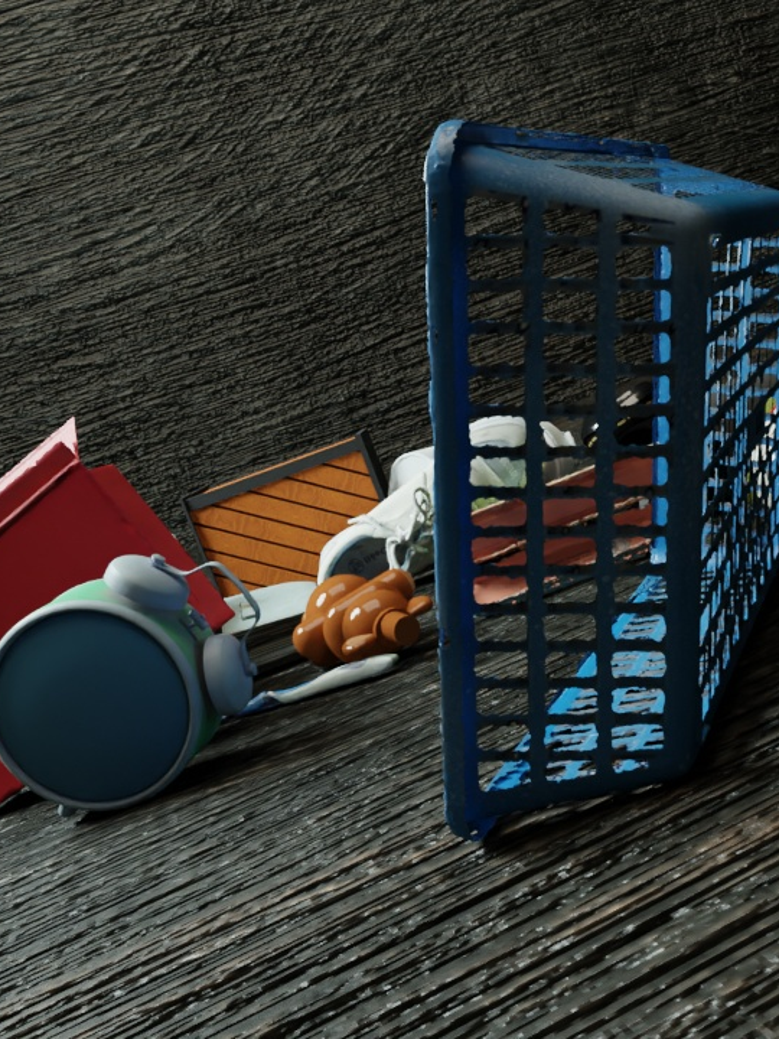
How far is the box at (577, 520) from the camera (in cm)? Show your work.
Opposite edges: (471, 555), (664, 498)
True span across the view ~ 14.1 cm
Apparent span = sqrt((664 - 471)**2 + (555 - 498)**2) = 201 px
Focal length ~ 1320 px
Distance from the camera = focal length * true span / apparent span = 1320 * 14.1 / 201 = 92.6 cm
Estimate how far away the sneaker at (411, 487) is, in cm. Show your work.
Opposite edges: (321, 578), (516, 417)
True span across the view ~ 21.8 cm
Apparent span = sqrt((516 - 321)**2 + (578 - 417)**2) = 253 px
Distance from the camera = focal length * true span / apparent span = 1320 * 21.8 / 253 = 113.7 cm
